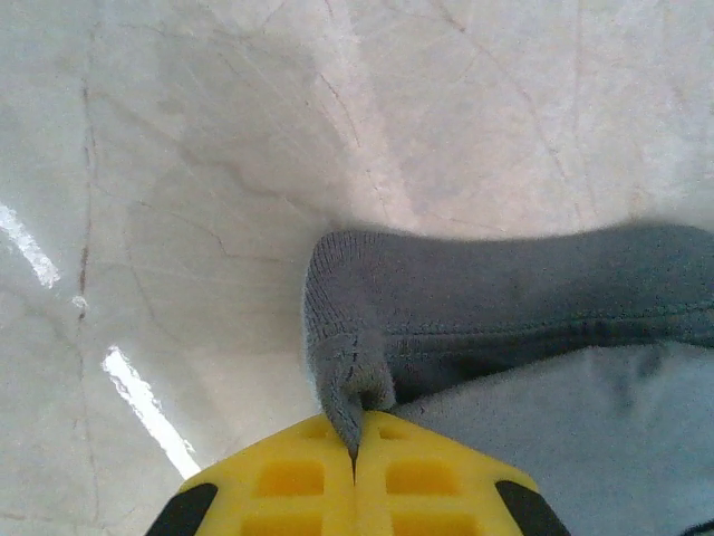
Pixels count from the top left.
Q: Need the closer of point (590, 451) and point (64, 298) to the camera.
[a] point (64, 298) [b] point (590, 451)
A: [a] point (64, 298)
Q: Is point (177, 46) less than 10 centimeters out from the lens?
[a] No [b] Yes
A: [b] Yes
Q: Tell me the distance between the camera and point (653, 420).
[a] 63.8 centimeters [b] 135.5 centimeters [c] 14.1 centimeters [d] 30.0 centimeters
A: [c] 14.1 centimeters
Q: How far back from the lens is point (310, 345)?
[a] 2.2 centimeters [b] 20.3 centimeters [c] 4.6 centimeters [d] 9.6 centimeters
A: [d] 9.6 centimeters
Q: Estimate the distance from the camera to point (663, 457).
[a] 6.9 centimeters [b] 15.0 centimeters [c] 71.3 centimeters [d] 32.8 centimeters
A: [b] 15.0 centimeters
